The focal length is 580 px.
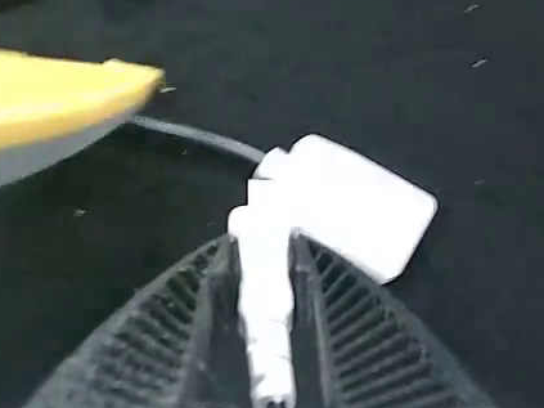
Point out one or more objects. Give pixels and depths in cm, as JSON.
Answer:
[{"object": "plug", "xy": [264, 263], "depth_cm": 12.6}, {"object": "socket", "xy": [355, 209], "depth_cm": 18.4}]

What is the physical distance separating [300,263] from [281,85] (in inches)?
4.13

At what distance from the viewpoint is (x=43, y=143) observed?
0.115 m

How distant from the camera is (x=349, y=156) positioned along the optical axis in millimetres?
189

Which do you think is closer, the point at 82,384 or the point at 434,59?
the point at 82,384

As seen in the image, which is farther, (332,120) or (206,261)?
(332,120)

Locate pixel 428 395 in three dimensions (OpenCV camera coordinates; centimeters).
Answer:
(2.3, 2.8, 8.6)

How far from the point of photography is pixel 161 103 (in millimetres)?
208

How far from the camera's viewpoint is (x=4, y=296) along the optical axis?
19.5 centimetres

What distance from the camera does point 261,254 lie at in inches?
5.05

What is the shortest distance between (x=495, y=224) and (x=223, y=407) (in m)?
0.111

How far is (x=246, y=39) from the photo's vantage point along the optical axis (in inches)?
8.41

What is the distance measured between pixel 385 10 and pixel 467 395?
0.548ft

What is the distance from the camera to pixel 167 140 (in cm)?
20.6

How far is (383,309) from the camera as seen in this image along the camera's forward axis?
0.339ft

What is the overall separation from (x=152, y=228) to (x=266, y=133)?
5.1 centimetres

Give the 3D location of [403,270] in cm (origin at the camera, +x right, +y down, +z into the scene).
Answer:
(4.5, 2.3, 19.9)

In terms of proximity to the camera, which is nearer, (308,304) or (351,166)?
(308,304)
